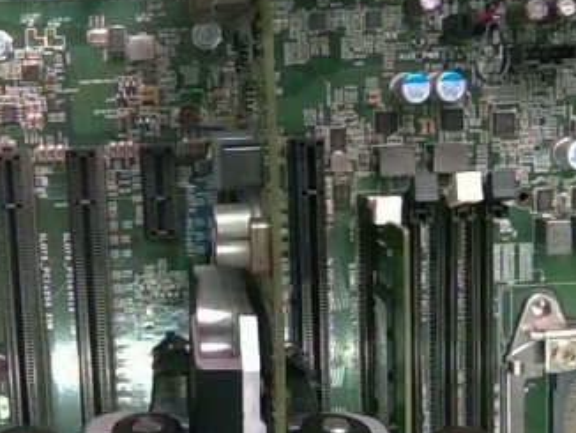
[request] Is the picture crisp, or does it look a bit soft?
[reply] It looks a bit soft, so the small print and tiny parts are hard to make out.
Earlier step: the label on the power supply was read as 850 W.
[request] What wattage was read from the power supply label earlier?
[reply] The power supply label was read as 850 W.
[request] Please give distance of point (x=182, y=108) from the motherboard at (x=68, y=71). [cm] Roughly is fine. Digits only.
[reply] 3
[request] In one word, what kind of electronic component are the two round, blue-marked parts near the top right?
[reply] Capacitors
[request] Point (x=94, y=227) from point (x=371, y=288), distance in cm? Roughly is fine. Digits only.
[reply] 8
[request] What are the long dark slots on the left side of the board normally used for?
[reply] They are normally used for plugging expansion cards into the computer.
